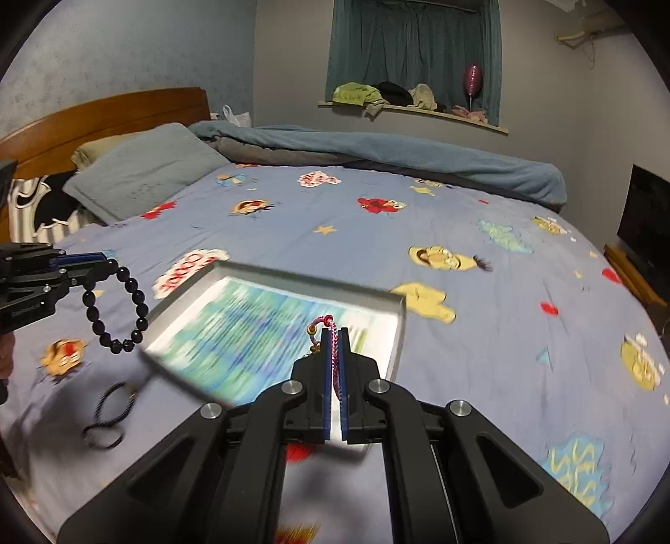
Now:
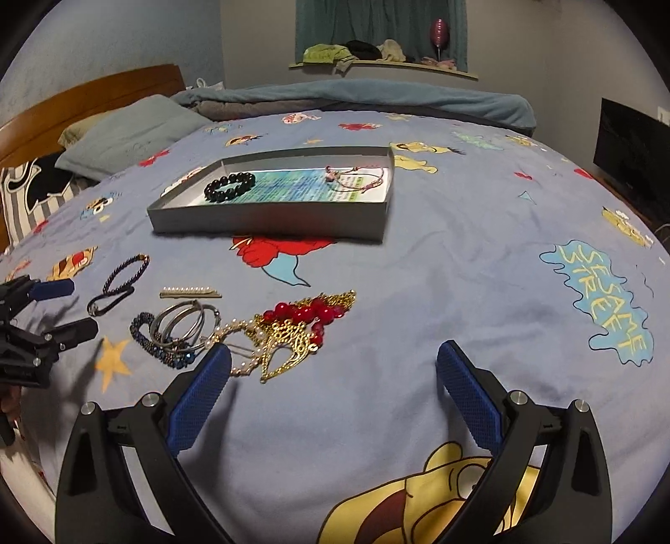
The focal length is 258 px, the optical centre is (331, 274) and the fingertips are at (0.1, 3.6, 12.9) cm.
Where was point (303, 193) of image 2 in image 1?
[295, 351]
